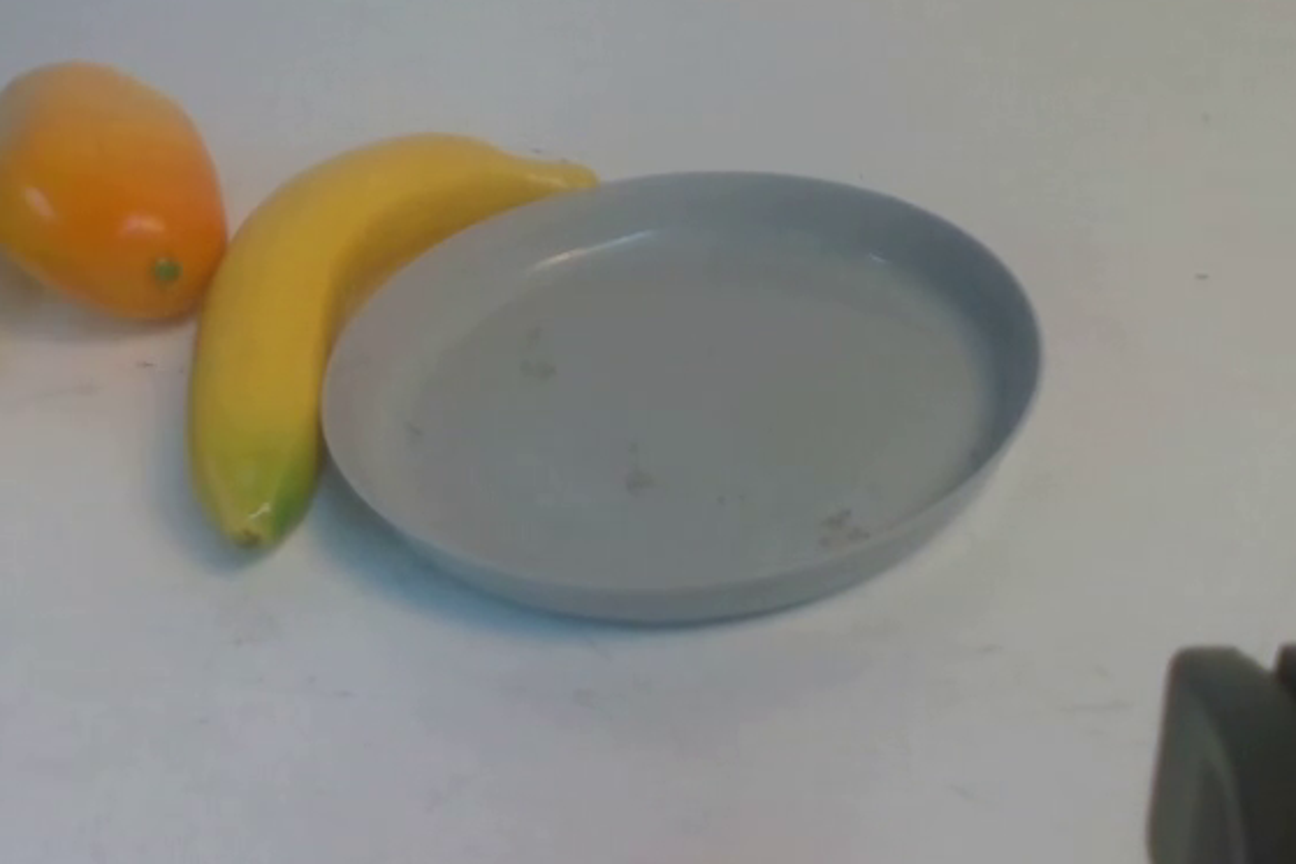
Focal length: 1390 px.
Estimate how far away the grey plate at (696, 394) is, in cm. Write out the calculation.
Physical size ≈ 17.9 cm
Edges: (327, 442), (1037, 353)
Size in the image = √((1037 - 327)² + (442 - 353)²) = 716 px
Depth = focal length × physical size / size in the image = 1390 × 17.9 / 716 = 34.7 cm
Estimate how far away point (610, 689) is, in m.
0.30
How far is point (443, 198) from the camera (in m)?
0.42
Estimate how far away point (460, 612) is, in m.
0.32
